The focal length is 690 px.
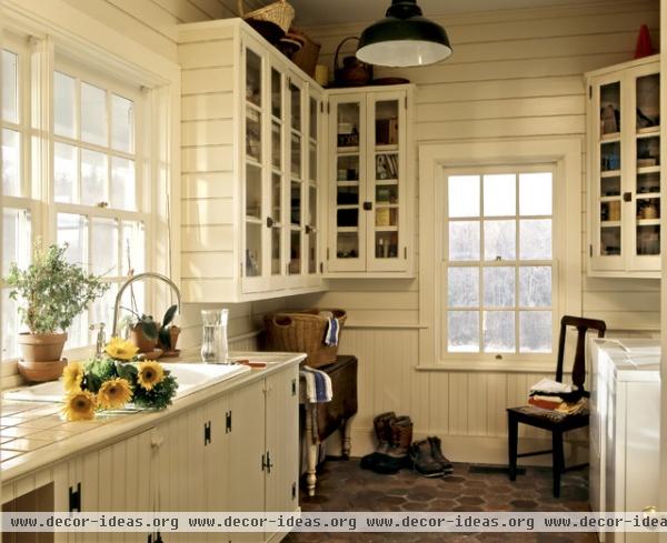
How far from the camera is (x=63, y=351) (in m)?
2.67

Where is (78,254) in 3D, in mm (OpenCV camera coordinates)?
(-1043, -68, 2807)

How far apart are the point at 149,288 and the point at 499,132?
9.05 ft

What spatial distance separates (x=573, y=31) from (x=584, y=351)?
7.10 ft

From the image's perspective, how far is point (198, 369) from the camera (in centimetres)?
281

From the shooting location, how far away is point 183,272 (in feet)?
11.0

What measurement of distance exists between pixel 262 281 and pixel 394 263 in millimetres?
1419

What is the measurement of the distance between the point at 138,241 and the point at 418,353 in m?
2.44

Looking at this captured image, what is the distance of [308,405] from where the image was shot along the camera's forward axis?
3998mm

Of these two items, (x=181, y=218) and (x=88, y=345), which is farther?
(x=181, y=218)

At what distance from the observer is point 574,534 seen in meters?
3.53

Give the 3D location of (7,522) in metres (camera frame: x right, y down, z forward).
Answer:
(-0.75, 0.58, 1.58)

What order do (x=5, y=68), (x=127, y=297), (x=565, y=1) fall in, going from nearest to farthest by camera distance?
(x=5, y=68) → (x=127, y=297) → (x=565, y=1)

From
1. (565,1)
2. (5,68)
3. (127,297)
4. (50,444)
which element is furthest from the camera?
(565,1)

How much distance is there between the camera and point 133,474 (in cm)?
193

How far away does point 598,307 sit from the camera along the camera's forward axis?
4.66 m

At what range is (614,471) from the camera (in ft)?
9.77

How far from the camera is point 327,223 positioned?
4.88 metres

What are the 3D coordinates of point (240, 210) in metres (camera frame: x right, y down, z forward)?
(-0.45, -0.30, 3.31)

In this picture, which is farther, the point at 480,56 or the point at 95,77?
the point at 480,56

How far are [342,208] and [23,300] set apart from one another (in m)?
2.72

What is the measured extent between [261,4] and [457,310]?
249cm

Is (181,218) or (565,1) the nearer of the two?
(181,218)
